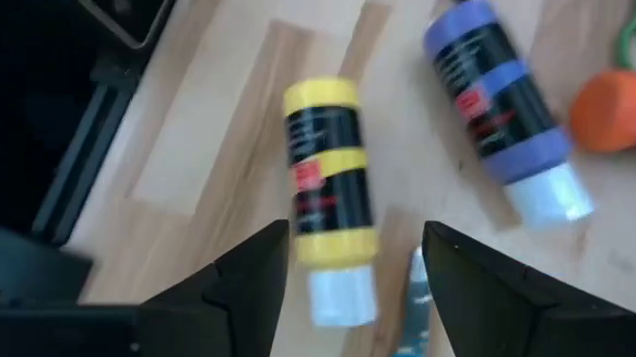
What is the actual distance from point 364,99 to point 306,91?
0.041 meters

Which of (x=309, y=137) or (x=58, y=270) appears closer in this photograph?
(x=309, y=137)

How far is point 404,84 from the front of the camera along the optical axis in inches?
6.93

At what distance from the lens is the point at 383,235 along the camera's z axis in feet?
0.541

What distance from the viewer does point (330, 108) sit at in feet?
0.470

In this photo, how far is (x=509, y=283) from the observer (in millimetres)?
66

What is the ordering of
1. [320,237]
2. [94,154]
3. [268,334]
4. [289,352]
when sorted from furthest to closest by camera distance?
[94,154] > [289,352] > [320,237] > [268,334]

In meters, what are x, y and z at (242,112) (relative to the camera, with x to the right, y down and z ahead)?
(-0.038, -0.033, 0.179)

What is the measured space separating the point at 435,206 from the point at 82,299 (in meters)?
0.172

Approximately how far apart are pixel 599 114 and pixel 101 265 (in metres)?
0.235

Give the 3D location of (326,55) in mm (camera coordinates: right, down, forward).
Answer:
(4, -63, 181)

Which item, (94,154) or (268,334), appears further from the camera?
(94,154)

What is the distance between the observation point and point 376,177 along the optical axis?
0.556 ft

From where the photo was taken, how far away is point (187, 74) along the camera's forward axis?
0.606 feet

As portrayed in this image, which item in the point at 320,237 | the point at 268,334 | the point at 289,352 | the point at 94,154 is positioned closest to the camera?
the point at 268,334

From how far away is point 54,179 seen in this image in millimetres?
179

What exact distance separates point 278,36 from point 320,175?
89 millimetres

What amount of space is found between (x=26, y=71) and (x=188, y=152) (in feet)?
0.332

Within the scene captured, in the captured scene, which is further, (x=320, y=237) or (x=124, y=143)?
(x=124, y=143)

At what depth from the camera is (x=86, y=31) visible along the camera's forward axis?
156 mm

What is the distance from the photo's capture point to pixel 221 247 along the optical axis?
6.65 inches

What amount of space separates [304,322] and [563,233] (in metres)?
0.125

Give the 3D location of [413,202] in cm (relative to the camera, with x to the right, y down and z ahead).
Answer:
(4.5, 1.1, 16.6)
